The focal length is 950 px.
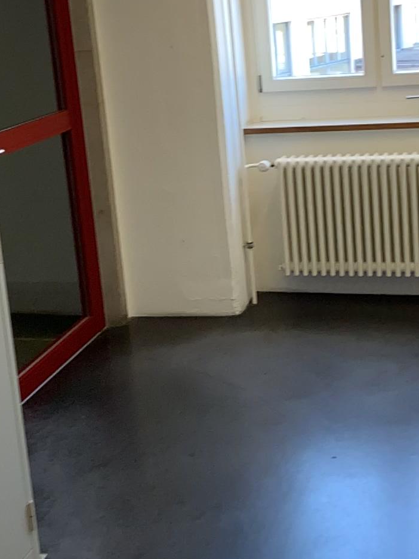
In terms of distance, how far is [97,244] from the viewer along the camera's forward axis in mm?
4663

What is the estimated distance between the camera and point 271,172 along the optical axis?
471cm

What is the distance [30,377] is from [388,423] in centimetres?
155

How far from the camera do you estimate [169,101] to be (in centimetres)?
444

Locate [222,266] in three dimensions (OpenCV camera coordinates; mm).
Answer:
(64, -65, 4656)

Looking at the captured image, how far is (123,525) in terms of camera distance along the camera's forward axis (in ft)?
9.87

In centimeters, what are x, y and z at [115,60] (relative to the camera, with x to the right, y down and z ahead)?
(-45, -104, 448)

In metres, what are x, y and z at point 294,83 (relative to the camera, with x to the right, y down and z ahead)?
(0.44, -1.01, 4.83)

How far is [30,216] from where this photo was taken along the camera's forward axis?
15.5 feet

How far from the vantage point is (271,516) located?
2.98 metres

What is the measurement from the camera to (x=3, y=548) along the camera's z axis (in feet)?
8.88

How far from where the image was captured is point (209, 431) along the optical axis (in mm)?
3543

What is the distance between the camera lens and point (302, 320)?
4557 millimetres
